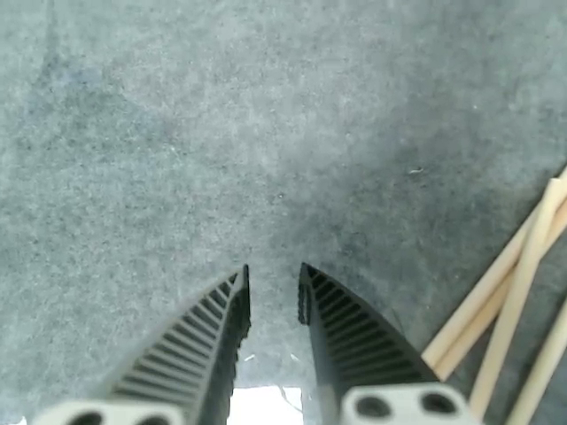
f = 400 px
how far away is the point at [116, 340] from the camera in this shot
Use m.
Around 0.173 metres.
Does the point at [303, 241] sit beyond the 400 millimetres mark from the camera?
no
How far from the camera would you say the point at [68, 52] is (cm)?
That's 18.9 centimetres.
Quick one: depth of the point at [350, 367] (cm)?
It's 8.6 centimetres away.
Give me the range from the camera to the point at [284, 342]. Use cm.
About 16.0 centimetres from the camera.
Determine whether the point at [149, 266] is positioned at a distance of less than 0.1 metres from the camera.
no
